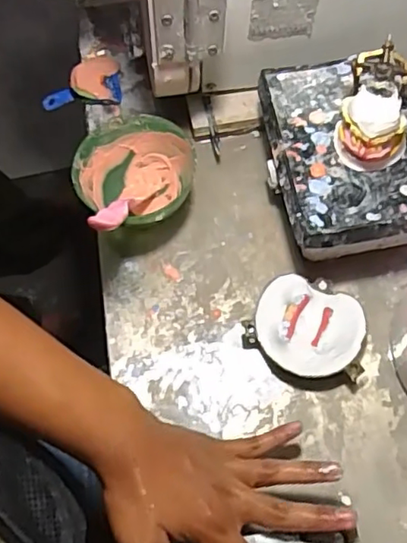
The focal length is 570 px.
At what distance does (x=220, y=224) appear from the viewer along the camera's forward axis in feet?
2.058

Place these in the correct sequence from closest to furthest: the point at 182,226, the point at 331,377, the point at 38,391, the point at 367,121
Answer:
the point at 38,391, the point at 367,121, the point at 331,377, the point at 182,226

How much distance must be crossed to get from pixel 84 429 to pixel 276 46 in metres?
0.412

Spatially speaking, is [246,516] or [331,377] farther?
[331,377]

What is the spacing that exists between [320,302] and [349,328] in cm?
3.6

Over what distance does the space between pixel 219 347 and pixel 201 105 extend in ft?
0.908

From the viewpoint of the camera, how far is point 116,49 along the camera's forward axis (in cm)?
72.9

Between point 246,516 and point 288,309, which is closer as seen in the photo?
point 246,516

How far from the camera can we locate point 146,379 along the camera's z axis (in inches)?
22.28

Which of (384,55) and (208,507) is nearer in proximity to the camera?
(208,507)

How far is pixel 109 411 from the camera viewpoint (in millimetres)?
462

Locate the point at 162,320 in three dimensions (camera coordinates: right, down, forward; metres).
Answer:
(-0.038, 0.043, 0.589)

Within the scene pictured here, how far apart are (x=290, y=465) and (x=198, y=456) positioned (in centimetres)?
7.2

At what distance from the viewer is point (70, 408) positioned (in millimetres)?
447

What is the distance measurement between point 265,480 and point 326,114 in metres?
0.340

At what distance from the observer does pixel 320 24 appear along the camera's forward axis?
560 mm

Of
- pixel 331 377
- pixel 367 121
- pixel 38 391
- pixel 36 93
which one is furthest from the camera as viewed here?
pixel 36 93

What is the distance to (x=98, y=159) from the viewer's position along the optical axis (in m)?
0.596

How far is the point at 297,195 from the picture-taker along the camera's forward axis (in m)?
0.531

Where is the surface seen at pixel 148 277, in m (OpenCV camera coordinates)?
(-0.055, 0.002, 0.605)

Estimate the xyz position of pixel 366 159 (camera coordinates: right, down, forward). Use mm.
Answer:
(155, -106, 515)

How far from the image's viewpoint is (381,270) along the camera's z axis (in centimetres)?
58.8

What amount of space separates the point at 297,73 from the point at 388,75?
0.106 meters
